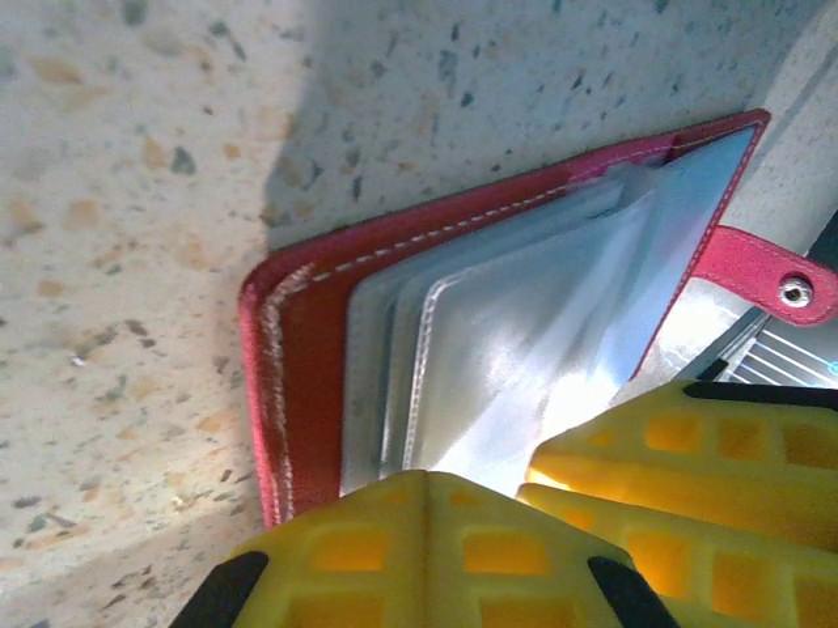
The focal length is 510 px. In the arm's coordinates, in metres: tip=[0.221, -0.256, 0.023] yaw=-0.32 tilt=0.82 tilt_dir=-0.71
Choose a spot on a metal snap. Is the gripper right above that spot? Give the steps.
Metal snap: pixel (795, 292)
Spot straight below the gripper: (377, 453)
Error right in the picture: about 0.148 m
Error up in the picture: about -0.023 m, after correcting for the viewing angle (in raw pixels, the point is above the landing spot)
Picture right, in the arm's axes = (cos(yaw), sin(yaw)) = (cos(-0.32), sin(-0.32)) = (0.949, -0.315)
Picture up, in the arm's axes = (-sin(yaw), cos(yaw)) = (0.315, 0.949)
Move = error right * picture right + error up * picture up = 0.148 * (0.949, -0.315) + (-0.023) * (0.315, 0.949) = (0.133, -0.068) m
New position = tip + move = (0.221, -0.256) + (0.133, -0.068) = (0.354, -0.324) m
Distance to move = sqrt(0.133^2 + (-0.068)^2) = 0.149 m
Lined up (within 0.02 m)? 0.149 >= 0.02, so no
